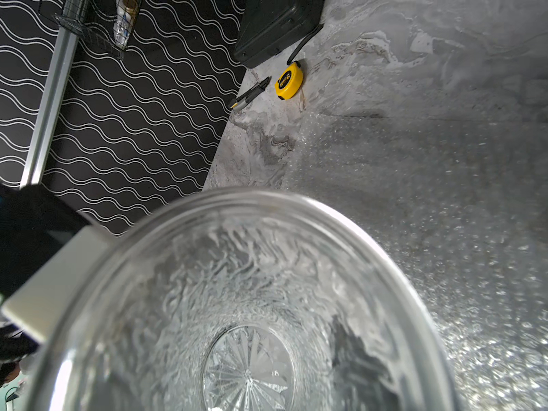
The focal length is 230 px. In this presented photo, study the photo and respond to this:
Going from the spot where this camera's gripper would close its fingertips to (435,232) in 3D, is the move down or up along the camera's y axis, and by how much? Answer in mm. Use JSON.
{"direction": "up", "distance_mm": 25}

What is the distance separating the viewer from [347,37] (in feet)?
1.268

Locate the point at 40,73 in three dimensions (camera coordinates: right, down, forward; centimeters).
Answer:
(-50.8, -26.8, 45.0)

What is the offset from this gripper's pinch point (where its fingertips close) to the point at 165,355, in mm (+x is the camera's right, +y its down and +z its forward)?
(-48, 24, 21)

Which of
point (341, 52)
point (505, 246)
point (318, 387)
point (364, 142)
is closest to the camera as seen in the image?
point (318, 387)

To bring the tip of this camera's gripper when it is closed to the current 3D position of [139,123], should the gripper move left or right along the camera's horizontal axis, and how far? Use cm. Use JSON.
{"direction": "left", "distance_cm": 35.9}

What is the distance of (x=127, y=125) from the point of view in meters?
0.578

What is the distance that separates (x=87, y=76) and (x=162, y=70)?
174 mm

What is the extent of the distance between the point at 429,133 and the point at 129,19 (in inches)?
20.90

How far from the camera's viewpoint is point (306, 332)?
86 millimetres

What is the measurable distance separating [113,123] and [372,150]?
612 millimetres

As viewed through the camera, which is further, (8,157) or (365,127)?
(8,157)

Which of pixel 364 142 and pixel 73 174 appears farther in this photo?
pixel 73 174

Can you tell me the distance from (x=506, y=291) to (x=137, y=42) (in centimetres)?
76.2

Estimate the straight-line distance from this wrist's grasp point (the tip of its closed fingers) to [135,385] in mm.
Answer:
60

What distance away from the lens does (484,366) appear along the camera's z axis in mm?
197

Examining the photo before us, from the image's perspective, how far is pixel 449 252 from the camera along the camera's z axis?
0.229 m

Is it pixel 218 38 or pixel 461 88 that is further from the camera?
pixel 218 38

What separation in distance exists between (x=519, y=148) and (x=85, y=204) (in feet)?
2.628

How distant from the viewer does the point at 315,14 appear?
439 mm

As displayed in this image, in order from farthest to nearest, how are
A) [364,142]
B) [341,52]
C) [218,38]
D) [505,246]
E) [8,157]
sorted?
1. [218,38]
2. [8,157]
3. [341,52]
4. [364,142]
5. [505,246]

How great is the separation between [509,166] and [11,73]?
809 millimetres

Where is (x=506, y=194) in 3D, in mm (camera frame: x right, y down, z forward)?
(193, -9, 211)

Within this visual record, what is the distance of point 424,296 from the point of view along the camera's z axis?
23.4 centimetres

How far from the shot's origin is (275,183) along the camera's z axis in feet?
1.434

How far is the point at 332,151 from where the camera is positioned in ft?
1.164

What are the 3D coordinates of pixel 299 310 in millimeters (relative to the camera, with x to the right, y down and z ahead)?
(9, 37, 88)
